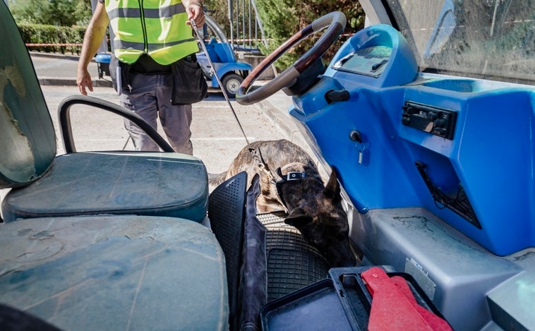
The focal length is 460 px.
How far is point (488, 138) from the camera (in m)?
1.20
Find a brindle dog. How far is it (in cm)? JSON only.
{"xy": [297, 195], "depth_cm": 179.9}
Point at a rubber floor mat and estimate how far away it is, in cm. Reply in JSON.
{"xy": [289, 257], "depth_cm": 153.9}
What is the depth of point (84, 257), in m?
1.02
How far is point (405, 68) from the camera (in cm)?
144.6
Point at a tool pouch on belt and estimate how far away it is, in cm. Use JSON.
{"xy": [188, 82], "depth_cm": 223.2}
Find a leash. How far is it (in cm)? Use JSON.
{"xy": [232, 108], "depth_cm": 219.3}
